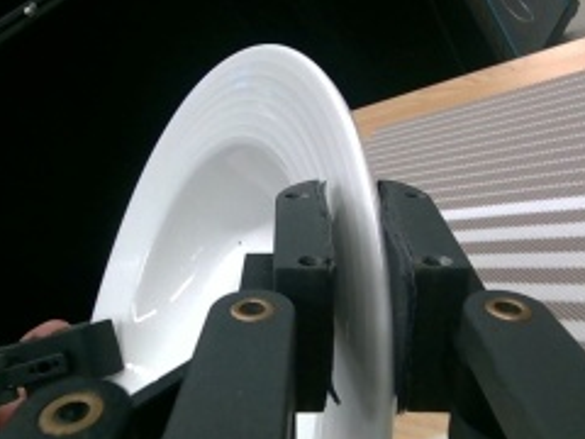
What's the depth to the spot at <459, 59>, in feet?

4.7

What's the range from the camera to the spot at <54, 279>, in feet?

4.1

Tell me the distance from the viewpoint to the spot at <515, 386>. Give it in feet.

0.2

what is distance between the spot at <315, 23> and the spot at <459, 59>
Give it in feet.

1.4

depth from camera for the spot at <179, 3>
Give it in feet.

4.3

